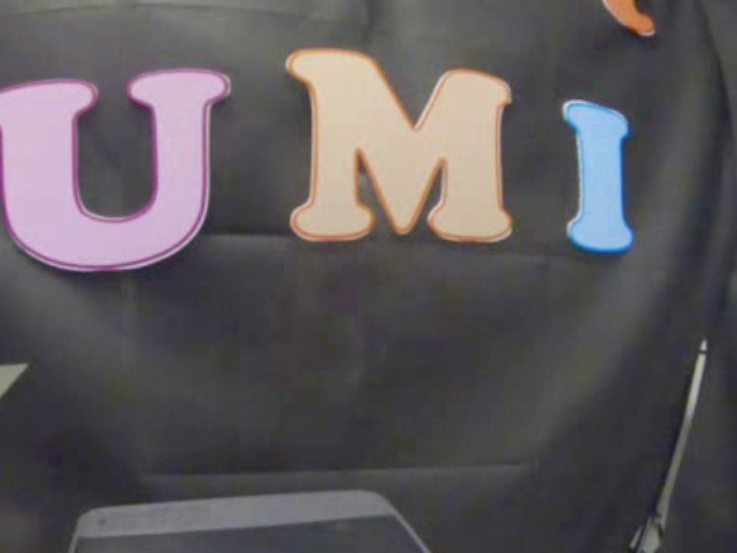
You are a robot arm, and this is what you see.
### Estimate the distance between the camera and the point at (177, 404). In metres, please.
0.745 meters, roughly.

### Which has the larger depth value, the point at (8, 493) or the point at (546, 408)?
Looks like the point at (546, 408).

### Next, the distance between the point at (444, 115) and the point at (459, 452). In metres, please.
~0.555 meters

